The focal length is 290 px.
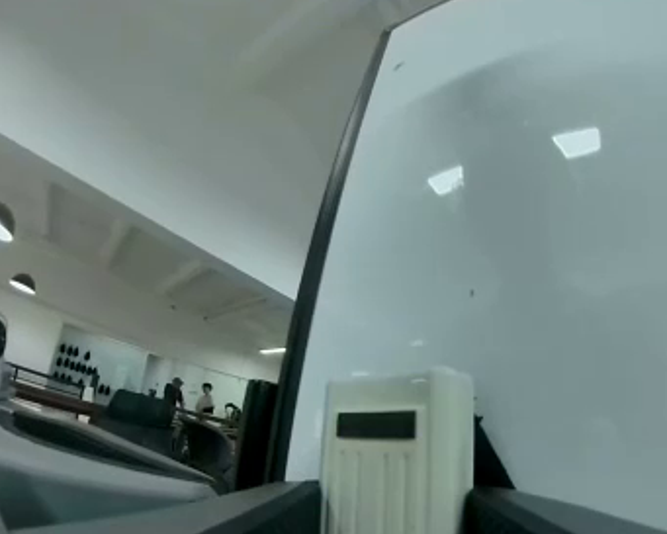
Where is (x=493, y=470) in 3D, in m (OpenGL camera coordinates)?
(0.067, -0.085, -0.093)

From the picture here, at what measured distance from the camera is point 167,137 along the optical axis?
2227 millimetres

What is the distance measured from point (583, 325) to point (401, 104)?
281mm

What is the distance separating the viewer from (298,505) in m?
0.074

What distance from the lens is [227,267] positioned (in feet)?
8.319

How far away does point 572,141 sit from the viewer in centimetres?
14.0

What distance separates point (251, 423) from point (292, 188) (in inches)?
118.17

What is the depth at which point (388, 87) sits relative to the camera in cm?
34.7

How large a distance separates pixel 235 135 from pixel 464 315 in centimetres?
290.3

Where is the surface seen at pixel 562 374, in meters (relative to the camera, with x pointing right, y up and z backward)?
(0.092, -0.040, -0.092)

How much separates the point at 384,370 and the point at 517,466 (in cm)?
8.7

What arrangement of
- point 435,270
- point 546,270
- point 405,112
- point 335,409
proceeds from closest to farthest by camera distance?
point 335,409 → point 546,270 → point 435,270 → point 405,112

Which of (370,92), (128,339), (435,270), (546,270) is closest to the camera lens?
(546,270)

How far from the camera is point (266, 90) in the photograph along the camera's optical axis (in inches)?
99.35

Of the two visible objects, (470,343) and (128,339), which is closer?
(470,343)

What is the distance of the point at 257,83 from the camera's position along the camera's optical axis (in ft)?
8.094

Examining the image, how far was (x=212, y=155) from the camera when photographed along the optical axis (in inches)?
97.63

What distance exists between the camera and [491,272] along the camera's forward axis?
5.47 inches

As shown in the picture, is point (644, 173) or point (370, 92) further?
point (370, 92)

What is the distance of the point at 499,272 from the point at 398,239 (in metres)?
0.079

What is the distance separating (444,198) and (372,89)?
10.48 inches

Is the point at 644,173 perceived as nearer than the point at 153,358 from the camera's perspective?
Yes

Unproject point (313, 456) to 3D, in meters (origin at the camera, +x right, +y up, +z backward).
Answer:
(-0.017, -0.118, -0.163)
